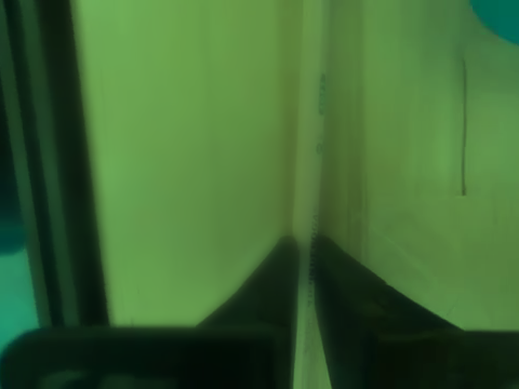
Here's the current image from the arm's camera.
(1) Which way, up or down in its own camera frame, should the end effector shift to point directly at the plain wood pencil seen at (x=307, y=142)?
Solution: up
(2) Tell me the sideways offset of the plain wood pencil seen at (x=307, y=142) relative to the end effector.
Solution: 0.002 m to the left
